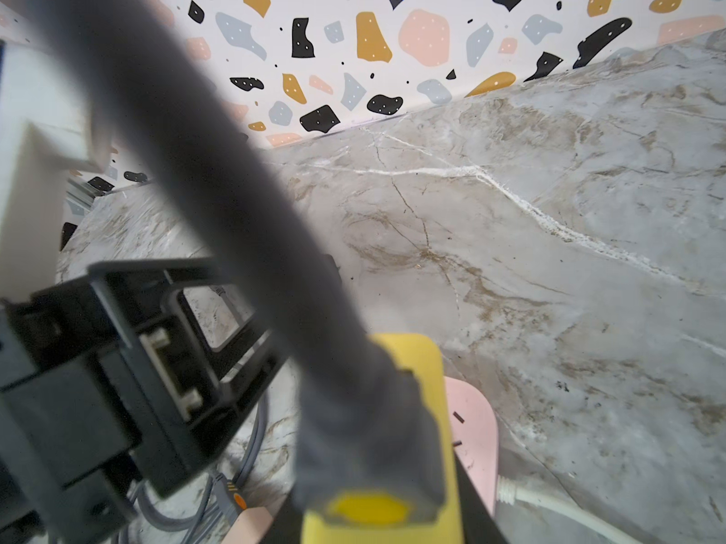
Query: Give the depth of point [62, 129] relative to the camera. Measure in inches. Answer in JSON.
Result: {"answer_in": 4.6}
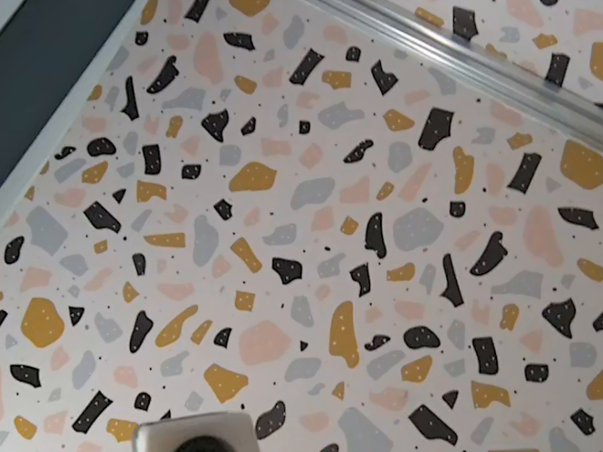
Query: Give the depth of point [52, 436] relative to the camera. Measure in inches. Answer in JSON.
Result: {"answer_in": 29.3}
